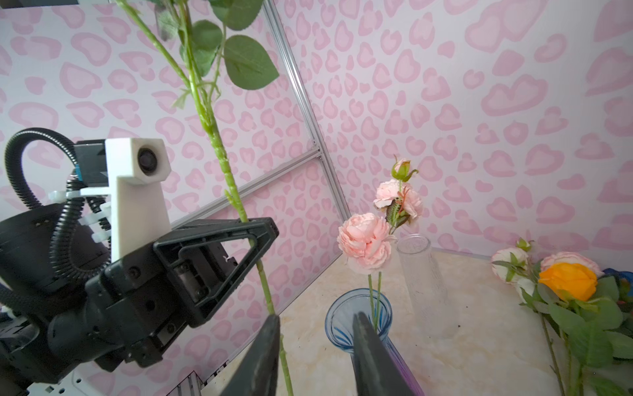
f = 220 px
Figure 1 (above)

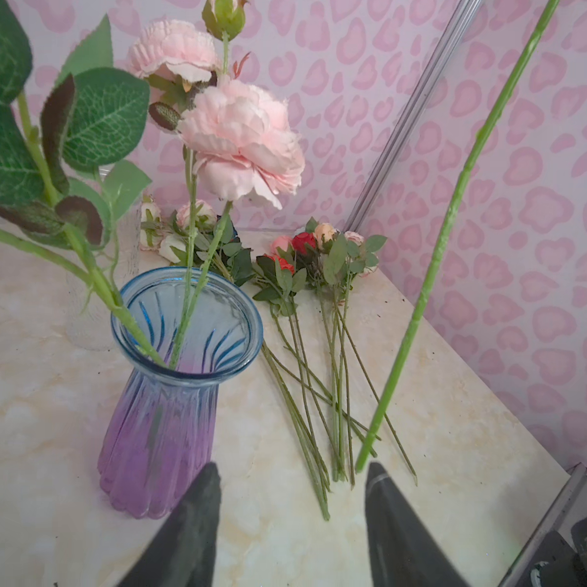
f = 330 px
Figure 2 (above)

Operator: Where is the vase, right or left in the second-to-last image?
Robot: Right.
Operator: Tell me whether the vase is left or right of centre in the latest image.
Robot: Left.
